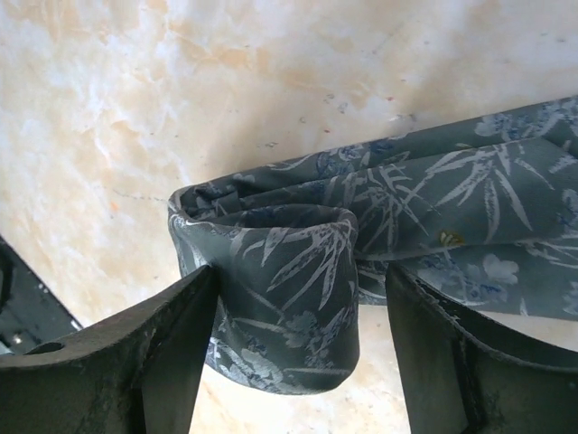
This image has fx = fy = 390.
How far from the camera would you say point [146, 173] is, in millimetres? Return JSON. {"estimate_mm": 226}
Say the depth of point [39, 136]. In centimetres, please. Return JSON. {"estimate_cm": 27.2}
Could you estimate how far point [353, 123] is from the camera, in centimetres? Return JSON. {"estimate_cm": 15.4}
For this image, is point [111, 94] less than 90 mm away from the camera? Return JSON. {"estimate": false}
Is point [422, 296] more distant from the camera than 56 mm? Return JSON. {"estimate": true}
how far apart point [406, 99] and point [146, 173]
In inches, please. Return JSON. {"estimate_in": 5.9}
